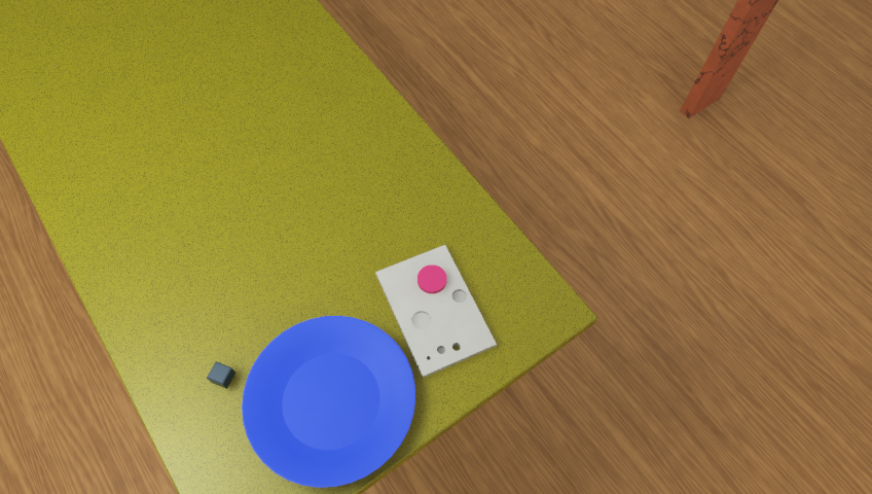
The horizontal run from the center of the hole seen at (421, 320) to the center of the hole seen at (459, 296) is 7.0 centimeters.
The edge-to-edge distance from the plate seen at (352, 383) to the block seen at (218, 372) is 2.7 centimeters.
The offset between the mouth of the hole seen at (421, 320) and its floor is 0.5 centimeters.
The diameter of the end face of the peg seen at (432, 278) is 4.5 centimeters.
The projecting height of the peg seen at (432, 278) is 0.8 centimeters.
